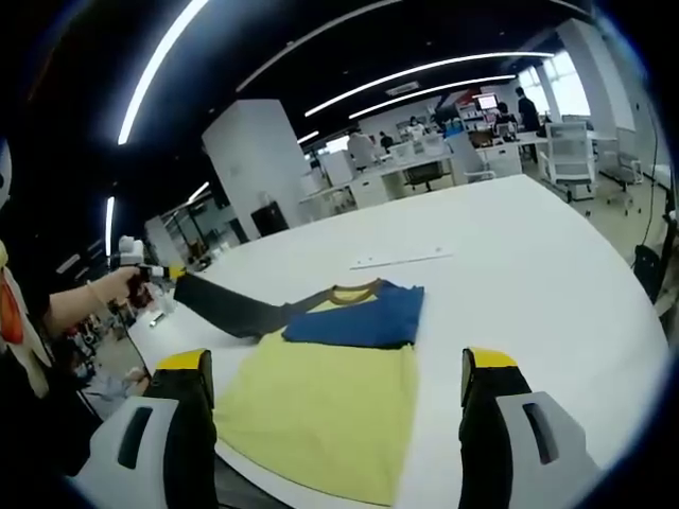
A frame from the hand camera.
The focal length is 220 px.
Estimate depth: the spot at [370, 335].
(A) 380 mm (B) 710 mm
(A)
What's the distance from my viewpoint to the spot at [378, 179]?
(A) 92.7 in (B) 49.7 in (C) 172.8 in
(A)
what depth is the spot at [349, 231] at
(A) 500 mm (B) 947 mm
(B)
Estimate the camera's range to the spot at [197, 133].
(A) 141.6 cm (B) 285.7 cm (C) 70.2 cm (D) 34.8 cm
(B)
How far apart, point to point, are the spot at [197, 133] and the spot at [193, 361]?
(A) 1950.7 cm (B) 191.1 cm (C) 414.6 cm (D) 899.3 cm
(C)
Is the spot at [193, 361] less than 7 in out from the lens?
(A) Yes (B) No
(A)
